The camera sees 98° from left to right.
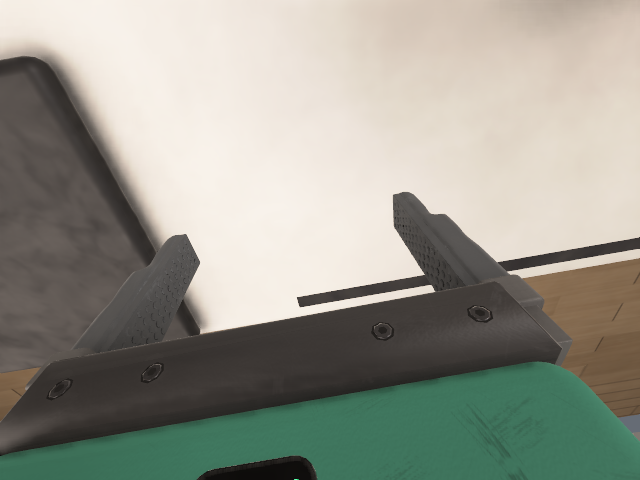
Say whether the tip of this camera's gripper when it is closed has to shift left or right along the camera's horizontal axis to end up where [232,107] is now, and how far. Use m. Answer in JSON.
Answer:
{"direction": "left", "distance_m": 0.049}

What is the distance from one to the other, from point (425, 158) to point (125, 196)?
25.0 centimetres

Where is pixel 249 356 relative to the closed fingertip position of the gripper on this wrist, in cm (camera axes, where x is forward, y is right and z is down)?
(-9.3, 0.0, 3.1)

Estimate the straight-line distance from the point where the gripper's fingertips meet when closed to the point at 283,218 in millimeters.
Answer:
104

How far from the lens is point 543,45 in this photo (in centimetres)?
19.6

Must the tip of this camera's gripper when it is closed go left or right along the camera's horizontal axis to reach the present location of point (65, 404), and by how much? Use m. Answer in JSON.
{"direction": "left", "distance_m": 0.037}

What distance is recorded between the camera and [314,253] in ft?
0.904

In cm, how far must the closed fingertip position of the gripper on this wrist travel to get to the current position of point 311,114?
10.6

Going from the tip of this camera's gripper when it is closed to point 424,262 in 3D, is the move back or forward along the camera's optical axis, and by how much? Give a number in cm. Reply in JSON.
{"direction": "back", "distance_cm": 3.6}

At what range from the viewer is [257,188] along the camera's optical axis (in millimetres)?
236

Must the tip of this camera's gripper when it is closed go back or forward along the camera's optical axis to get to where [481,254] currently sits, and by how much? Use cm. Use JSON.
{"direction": "back", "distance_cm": 5.9}

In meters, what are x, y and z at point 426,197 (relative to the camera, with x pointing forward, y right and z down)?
(0.252, 0.097, -0.039)

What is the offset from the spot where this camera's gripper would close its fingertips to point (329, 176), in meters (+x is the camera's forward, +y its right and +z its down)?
(0.083, 0.023, -0.048)

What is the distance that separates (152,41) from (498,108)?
25.2cm

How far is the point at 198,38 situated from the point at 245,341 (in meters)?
0.204

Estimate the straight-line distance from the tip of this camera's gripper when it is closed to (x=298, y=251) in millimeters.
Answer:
123

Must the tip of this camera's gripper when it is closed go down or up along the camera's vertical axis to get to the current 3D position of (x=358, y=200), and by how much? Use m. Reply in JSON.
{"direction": "up", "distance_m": 0.030}

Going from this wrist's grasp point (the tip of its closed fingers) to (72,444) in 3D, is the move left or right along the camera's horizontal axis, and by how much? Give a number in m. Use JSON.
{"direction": "left", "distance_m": 0.030}

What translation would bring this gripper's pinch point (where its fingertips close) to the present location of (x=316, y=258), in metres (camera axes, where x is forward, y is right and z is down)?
(0.127, 0.012, 0.024)

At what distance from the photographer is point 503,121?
221mm
